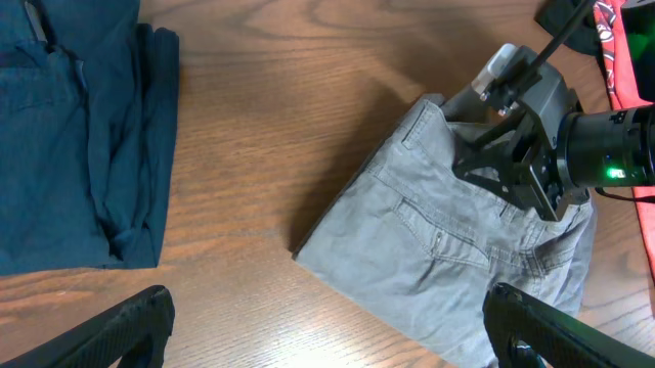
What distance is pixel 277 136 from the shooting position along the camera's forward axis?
378mm

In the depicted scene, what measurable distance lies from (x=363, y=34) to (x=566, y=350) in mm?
434

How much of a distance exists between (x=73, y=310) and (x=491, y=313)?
0.36 metres

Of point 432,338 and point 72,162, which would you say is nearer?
point 72,162

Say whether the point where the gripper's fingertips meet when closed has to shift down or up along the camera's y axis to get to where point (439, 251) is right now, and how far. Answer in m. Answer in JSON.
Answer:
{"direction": "down", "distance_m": 0.036}

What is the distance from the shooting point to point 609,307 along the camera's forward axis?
445 mm

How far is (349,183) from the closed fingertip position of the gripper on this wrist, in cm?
23.6

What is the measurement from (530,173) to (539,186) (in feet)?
0.05

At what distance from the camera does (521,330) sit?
3.03 inches

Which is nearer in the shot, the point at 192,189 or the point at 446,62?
the point at 192,189

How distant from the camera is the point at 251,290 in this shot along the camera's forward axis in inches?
13.44

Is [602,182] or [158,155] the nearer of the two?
[602,182]

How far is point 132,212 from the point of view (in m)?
0.29

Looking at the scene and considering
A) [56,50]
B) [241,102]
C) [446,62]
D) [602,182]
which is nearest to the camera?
[602,182]

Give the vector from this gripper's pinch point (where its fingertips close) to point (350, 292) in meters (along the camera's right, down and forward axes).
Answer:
(0.020, 0.070, 0.223)

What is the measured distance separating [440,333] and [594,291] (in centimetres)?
26.6

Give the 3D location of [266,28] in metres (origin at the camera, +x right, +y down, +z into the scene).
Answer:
(-0.077, -0.190, 0.401)

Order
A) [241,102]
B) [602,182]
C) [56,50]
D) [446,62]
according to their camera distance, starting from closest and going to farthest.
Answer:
[602,182] < [56,50] < [241,102] < [446,62]

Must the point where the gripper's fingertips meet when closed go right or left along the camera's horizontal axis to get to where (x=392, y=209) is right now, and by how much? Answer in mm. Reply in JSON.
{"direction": "right", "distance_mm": 62}

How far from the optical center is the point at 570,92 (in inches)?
10.73

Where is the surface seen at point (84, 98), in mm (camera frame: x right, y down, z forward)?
(-209, -73, 279)

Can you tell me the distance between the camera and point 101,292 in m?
0.31

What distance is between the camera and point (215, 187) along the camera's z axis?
0.35m

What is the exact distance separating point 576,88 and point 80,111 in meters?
0.64

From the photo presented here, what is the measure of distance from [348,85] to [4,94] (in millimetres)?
325

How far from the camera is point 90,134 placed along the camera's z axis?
270mm

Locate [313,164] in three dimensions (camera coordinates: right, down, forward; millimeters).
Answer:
(-19, -24, 383)
